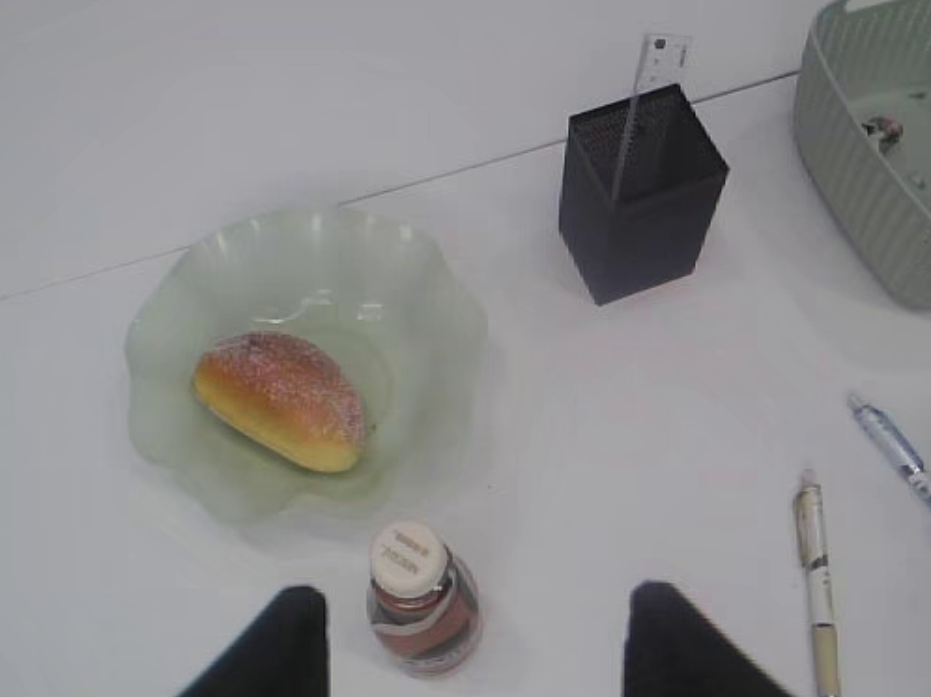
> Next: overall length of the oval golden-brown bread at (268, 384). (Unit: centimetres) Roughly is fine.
11 cm
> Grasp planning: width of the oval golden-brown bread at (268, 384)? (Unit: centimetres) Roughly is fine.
7 cm
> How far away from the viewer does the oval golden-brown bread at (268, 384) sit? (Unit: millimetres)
534 mm
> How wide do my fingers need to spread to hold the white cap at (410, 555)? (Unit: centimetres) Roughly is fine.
3 cm
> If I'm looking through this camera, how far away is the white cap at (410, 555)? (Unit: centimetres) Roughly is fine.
38 cm
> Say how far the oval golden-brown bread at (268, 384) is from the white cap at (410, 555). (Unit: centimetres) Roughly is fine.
19 cm
